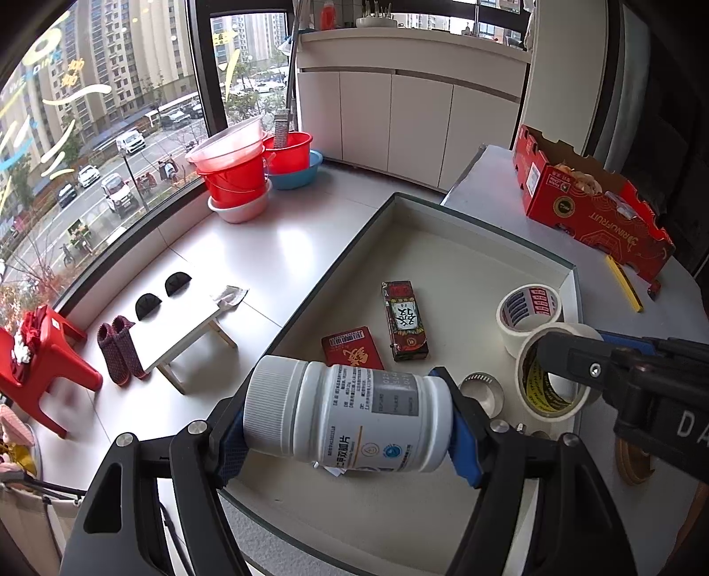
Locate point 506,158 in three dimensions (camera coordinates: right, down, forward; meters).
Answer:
(0.331, -0.300, 0.440)

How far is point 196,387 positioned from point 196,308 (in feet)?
0.84

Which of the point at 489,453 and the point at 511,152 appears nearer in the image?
the point at 489,453

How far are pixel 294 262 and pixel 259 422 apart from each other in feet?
3.22

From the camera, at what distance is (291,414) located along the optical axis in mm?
79

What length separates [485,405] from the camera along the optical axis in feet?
0.53

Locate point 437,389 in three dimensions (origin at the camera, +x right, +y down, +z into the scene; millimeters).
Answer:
(31, 30, 88)

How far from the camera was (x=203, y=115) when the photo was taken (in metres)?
1.00

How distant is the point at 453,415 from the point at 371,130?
56.21 inches

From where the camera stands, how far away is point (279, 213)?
1.23 m

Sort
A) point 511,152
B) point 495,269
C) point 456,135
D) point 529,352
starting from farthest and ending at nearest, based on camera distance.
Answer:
1. point 456,135
2. point 511,152
3. point 495,269
4. point 529,352

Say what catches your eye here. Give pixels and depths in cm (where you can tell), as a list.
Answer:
- metal ring [481,390]
- white pill bottle [354,416]: 7.9 cm
- printed tape roll [529,305]: 18.3 cm
- dark red box [404,320]: 19.2 cm
- shallow white tray [483,221]
- red packet [352,348]: 17.9 cm

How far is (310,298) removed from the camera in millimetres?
180

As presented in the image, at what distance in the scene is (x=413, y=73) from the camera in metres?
0.85

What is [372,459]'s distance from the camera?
79mm

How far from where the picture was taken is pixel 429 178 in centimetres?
121.3

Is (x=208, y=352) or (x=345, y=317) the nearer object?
(x=345, y=317)

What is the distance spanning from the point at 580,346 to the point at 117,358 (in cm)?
109.9
